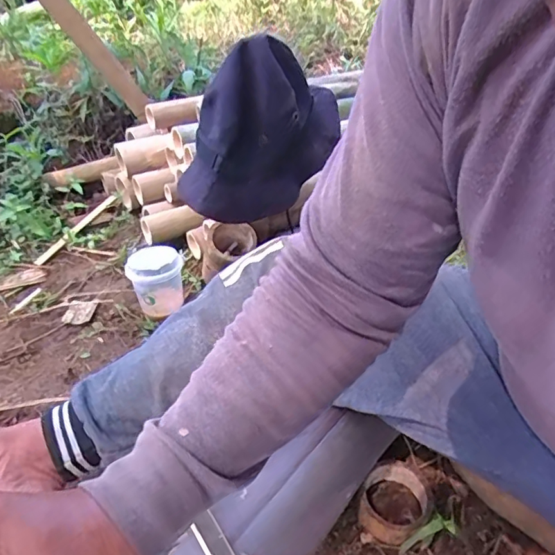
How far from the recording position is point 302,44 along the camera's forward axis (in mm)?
1613

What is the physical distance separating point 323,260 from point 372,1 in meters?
1.987

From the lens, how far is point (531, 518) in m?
0.536

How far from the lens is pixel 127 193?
42.19 inches

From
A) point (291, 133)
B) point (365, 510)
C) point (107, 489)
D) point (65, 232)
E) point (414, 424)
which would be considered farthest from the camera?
point (65, 232)

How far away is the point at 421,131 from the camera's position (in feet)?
0.884

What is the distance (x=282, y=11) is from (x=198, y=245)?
1.347m

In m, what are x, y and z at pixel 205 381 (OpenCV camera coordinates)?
(-0.045, 0.066, 0.321)

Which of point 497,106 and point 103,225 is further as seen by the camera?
point 103,225

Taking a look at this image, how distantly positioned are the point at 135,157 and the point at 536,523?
0.905 meters

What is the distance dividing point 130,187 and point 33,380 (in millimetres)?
471

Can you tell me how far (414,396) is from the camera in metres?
0.460

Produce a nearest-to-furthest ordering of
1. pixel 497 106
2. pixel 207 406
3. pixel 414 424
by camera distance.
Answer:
pixel 497 106 < pixel 207 406 < pixel 414 424

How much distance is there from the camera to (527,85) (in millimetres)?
217

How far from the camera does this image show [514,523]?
565 mm

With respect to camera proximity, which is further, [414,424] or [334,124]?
[334,124]

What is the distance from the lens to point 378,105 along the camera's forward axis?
284 millimetres

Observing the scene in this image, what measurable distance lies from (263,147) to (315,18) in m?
1.224

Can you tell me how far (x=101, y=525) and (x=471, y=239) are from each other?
24.5 cm

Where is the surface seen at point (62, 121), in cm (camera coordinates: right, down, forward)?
(-51.0, -37.1, 120.2)

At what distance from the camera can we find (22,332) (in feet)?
2.732

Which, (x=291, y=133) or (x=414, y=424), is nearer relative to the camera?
(x=414, y=424)

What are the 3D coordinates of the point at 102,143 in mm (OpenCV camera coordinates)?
(-421, -322, 1217)
